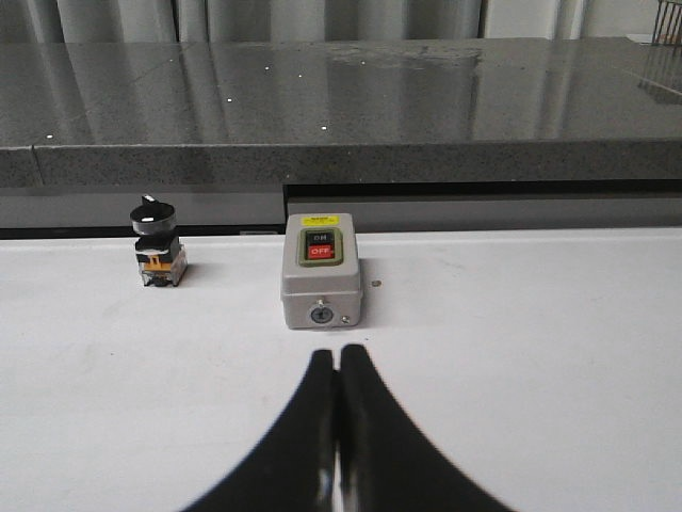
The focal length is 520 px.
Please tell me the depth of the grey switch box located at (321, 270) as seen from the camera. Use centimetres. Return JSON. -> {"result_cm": 37.6}
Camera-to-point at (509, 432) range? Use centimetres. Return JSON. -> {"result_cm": 31.0}
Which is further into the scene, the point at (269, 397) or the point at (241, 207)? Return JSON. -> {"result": "point at (241, 207)"}
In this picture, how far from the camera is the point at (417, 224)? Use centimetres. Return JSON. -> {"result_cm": 53.1}
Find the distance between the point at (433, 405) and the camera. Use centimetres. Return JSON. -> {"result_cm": 32.8}
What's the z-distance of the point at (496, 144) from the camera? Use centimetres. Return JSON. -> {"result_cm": 47.1}
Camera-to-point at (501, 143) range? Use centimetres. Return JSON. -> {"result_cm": 47.1}
